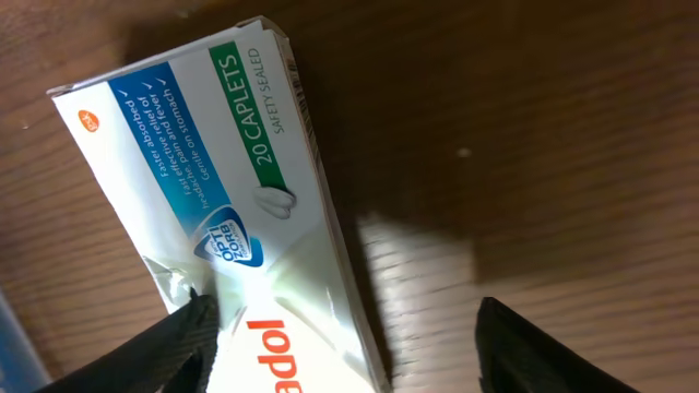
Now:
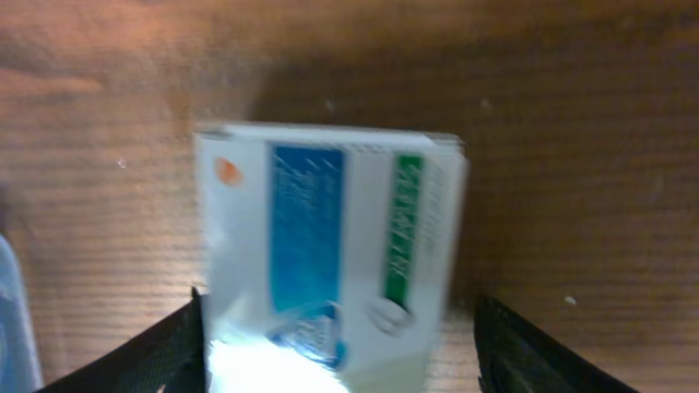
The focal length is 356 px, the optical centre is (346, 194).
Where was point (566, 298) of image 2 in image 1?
[459, 151]
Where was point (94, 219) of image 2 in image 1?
[22, 186]
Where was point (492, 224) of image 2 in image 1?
[369, 93]
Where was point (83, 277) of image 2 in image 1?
[33, 243]
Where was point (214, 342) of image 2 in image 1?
moved
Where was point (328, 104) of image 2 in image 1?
[183, 14]
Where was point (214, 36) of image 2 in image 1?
out of view
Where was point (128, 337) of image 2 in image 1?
[90, 289]
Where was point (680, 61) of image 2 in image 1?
out of view
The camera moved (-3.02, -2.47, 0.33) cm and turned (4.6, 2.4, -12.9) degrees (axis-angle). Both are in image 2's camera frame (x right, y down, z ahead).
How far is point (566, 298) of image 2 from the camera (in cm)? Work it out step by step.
Same point in image 1: (459, 151)
Lens distortion: small
Corrected for the turn = (459, 151) rotated by (-4.6, -2.4, 12.9) degrees = (446, 204)
Disparity in x = 446 - 566 = -120 px
Pixels from centre = 446 - 346 = 100 px
Depth = (focal length * move right - pixels from centre * move ahead) / disparity = (356 * (-3.02) - 100 * 0.33) / (-120) = (-1075.12 - 33) / (-120) = -1108.12 / (-120) = 9.2 cm
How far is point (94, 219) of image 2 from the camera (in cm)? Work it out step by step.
Same point in image 1: (22, 186)
Lens distortion: small
Corrected for the turn = (22, 186) rotated by (-4.6, -2.4, 12.9) degrees = (3, 138)
Disparity in x = 3 - 94 = -91 px
Pixels from centre = 3 - 346 = -343 px
Depth = (focal length * move right - pixels from centre * move ahead) / disparity = (356 * (-3.02) - (-343) * 0.33) / (-91) = (-1075.12 - (-113.19)) / (-91) = -961.93 / (-91) = 10.6 cm
